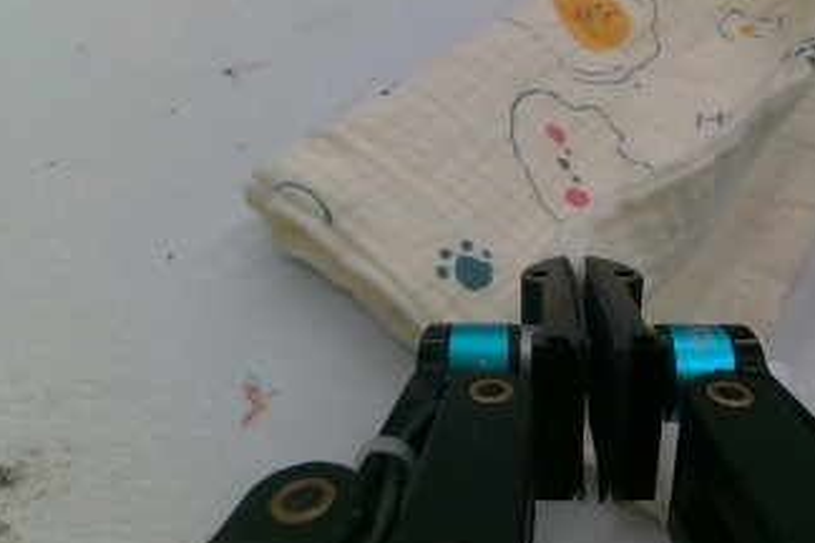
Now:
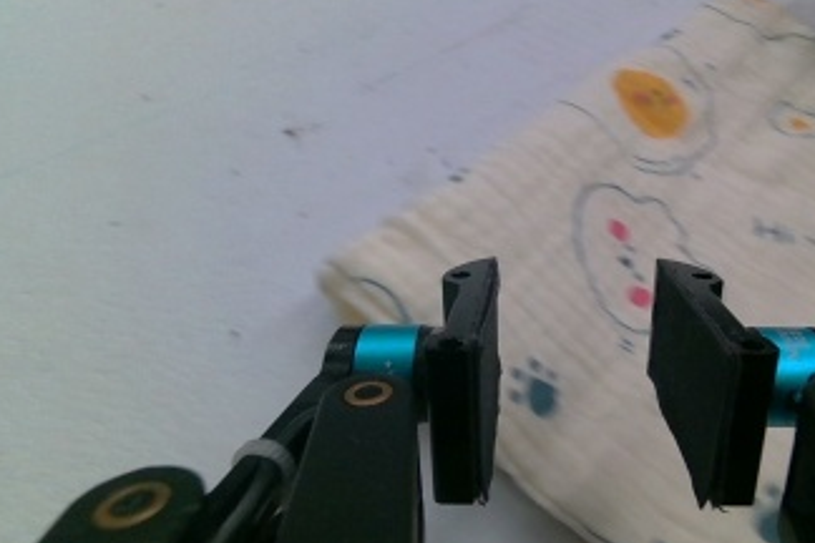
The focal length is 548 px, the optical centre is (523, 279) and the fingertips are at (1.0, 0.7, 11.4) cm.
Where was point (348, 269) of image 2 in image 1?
[272, 178]
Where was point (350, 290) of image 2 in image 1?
[276, 198]
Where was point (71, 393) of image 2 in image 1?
[8, 317]
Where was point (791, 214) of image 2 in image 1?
[732, 111]
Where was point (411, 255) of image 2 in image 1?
[334, 158]
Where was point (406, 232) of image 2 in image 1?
[332, 141]
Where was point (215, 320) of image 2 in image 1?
[151, 245]
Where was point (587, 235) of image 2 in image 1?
[522, 135]
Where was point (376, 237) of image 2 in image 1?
[302, 147]
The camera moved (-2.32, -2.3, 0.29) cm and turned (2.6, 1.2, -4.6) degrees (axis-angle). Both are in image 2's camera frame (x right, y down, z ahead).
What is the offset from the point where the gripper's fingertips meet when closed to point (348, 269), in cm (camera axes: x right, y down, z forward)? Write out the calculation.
Match in image 1: (272, 178)
Lens distortion: small
Without the rotation = (272, 178) rotated by (-2.6, -1.2, 4.6) degrees = (268, 182)
Parallax in y = 182 − 269 = -87 px
Pixels from centre = 182 − 279 = -97 px
Depth = (focal length × move down − pixels from centre × move ahead) ÷ parallax = (548 × (-2.3) − (-97) × 0.29) ÷ (-87) = (-1260.4 − (-28.13)) ÷ (-87) = -1232.27 ÷ (-87) = 14.2 cm
Right of the camera = (x − centre x) × depth ÷ focal length = (348 − 523) × 14.2 ÷ 548 = -4.5 cm
Down from the camera = (y − centre y) × depth ÷ focal length = (269 − 279) × 14.2 ÷ 548 = -0.3 cm
From the fingertips = (right, down, depth) − fingertips = (-4.5, -0.3, 14.2) − (1.0, 0.7, 11.4) = (-5.5, -1.0, 2.8) cm
Is that point where the fingertips would close? no
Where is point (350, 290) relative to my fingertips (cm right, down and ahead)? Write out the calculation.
Match in image 1: (276, 198)
Lens distortion: small
Without the rotation = (276, 198) rotated by (-2.6, -1.2, 4.6) degrees = (270, 203)
Parallax in y = 203 − 290 = -87 px
Pixels from centre = 203 − 279 = -76 px
Depth = (focal length × move down − pixels from centre × move ahead) ÷ parallax = (548 × (-2.3) − (-76) × 0.29) ÷ (-87) = (-1260.4 − (-22.04)) ÷ (-87) = -1238.36 ÷ (-87) = 14.2 cm
Right of the camera = (x − centre x) × depth ÷ focal length = (350 − 523) × 14.2 ÷ 548 = -4.5 cm
Down from the camera = (y − centre y) × depth ÷ focal length = (290 − 279) × 14.2 ÷ 548 = 0.3 cm
From the fingertips = (right, down, depth) − fingertips = (-4.5, 0.3, 14.2) − (1.0, 0.7, 11.4) = (-5.5, -0.4, 2.8) cm
Is that point where the fingertips would close? no
